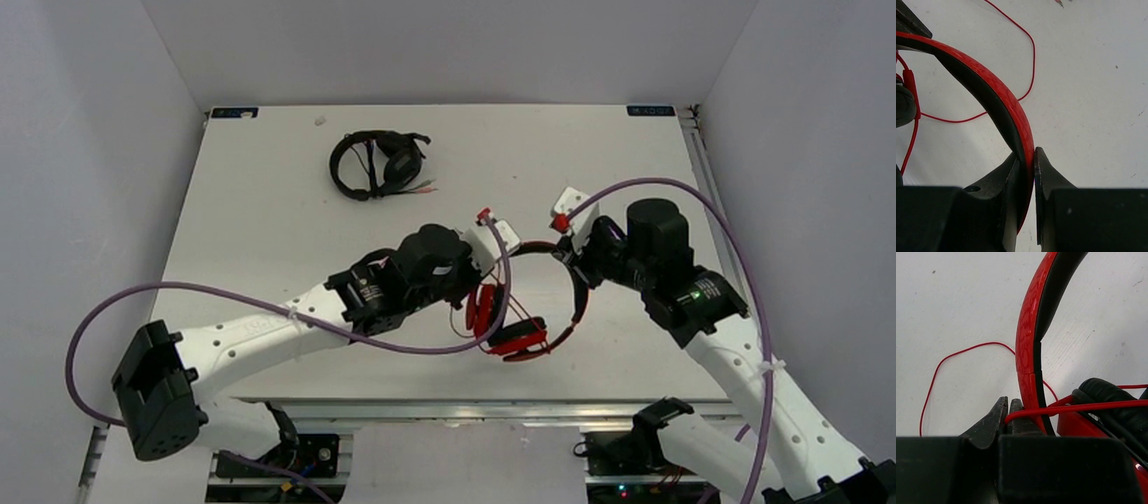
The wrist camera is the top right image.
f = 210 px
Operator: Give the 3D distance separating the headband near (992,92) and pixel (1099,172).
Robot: My estimate is 0.326 m.
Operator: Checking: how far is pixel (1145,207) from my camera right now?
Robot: I'd say 0.031 m.
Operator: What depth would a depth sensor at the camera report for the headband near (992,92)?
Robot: It's roughly 0.117 m from the lens.
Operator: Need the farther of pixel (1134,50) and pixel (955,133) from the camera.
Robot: Pixel (1134,50) lies farther out.
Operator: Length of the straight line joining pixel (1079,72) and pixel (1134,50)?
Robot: Best guess: 0.155 m.
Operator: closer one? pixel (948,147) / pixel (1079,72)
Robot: It's pixel (948,147).
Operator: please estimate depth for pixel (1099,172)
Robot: Somewhere near 0.379 m.
